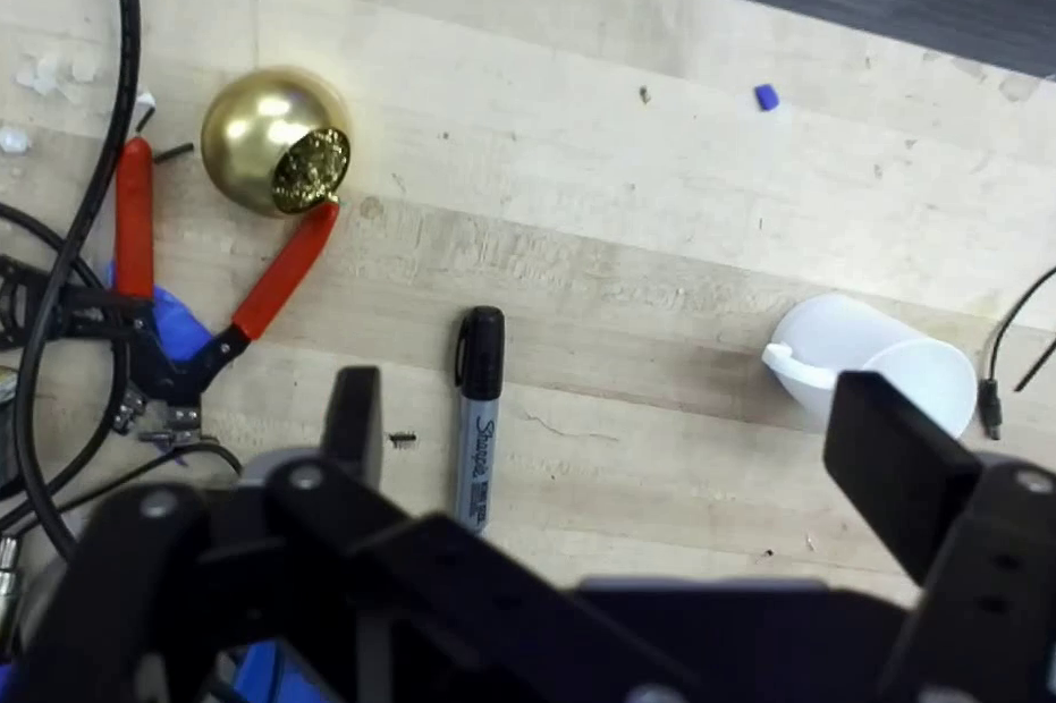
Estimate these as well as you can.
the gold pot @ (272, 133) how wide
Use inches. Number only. 2.5
